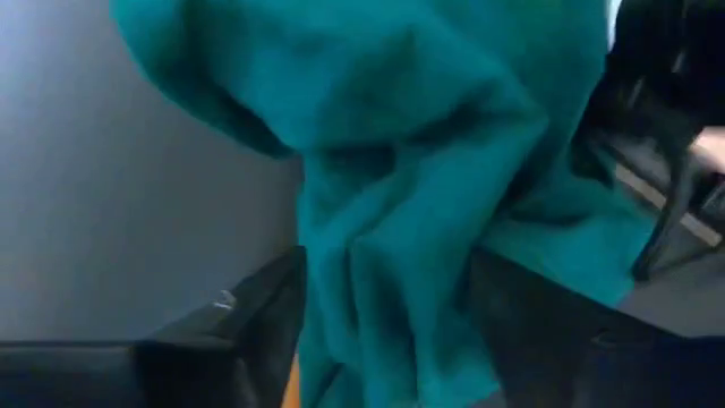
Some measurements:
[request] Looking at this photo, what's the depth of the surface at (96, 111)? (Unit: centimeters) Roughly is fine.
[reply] Roughly 19 cm.
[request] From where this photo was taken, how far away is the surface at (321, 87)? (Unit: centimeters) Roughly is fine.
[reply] Roughly 9 cm.
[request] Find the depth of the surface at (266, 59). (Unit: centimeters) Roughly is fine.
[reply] Roughly 9 cm.
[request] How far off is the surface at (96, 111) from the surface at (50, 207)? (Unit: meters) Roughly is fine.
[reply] Roughly 0.06 m.
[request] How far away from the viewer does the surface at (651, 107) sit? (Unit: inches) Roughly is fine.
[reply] Roughly 5 in.
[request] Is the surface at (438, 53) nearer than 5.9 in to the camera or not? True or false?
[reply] True.
